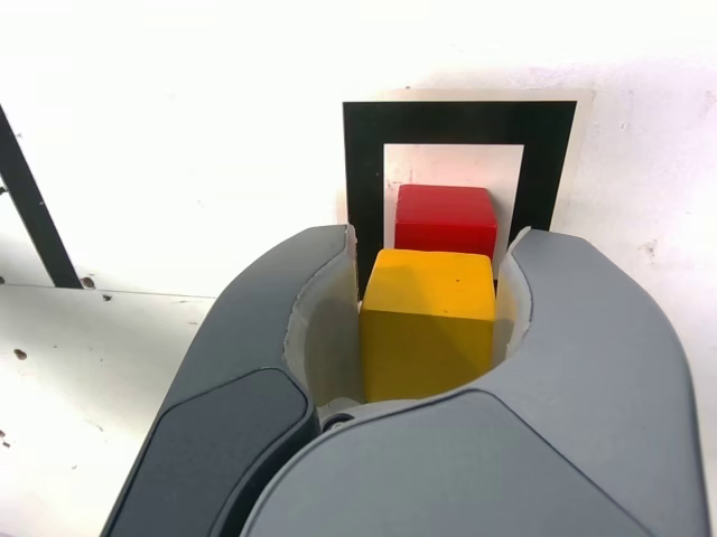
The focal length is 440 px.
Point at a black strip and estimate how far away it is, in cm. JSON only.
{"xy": [16, 173], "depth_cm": 23.2}
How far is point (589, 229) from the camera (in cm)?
20.4
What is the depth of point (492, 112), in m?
0.183
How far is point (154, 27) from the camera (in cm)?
18.4
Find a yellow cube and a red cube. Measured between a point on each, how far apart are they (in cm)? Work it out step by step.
Yellow cube: pixel (419, 347), depth ≈ 12.4 cm
Red cube: pixel (439, 218), depth ≈ 17.4 cm
Difference across the image ≈ 4.5 cm
Depth difference = 17.4 − 12.4 = 5.0 cm
Straight-line distance = √(difference across the image² + depth difference²) = √(4.5² + 5.0²) = 6.7 cm
